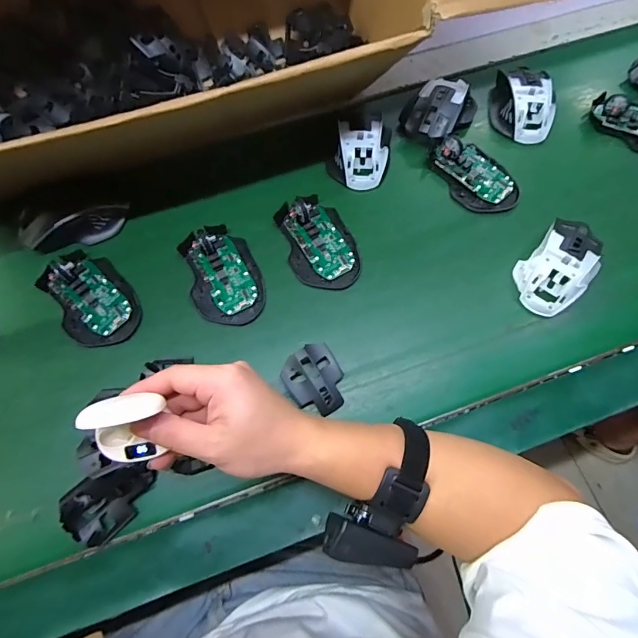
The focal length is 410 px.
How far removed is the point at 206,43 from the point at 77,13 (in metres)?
0.13

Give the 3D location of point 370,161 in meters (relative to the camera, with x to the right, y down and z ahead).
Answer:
(0.060, -0.182, 0.472)

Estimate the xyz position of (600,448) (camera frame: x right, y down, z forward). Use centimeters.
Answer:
(70.1, 32.1, 101.3)

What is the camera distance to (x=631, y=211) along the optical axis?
0.47 metres

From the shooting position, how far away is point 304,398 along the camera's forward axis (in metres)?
0.38

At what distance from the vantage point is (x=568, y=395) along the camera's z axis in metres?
0.39

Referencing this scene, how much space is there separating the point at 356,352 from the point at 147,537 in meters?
0.25

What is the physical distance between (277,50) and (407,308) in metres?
0.35

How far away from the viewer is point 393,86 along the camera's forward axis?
0.53 meters

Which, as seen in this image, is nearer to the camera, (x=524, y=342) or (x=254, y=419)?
(x=254, y=419)

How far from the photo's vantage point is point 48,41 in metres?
0.44

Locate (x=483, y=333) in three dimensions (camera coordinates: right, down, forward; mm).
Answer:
(168, 15, 415)

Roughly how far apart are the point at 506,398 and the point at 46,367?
46.2 centimetres

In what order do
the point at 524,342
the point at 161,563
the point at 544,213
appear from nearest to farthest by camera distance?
the point at 161,563 < the point at 524,342 < the point at 544,213

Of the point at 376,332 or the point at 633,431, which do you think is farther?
the point at 633,431

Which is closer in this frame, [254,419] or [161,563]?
[254,419]

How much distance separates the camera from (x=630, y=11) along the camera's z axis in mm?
573

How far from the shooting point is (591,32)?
1.846 ft

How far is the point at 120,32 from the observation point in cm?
44.3

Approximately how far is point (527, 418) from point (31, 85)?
24.63 inches

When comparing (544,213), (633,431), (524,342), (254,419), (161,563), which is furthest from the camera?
(633,431)

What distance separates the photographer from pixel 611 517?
0.99m

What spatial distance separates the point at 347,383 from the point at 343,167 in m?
0.25
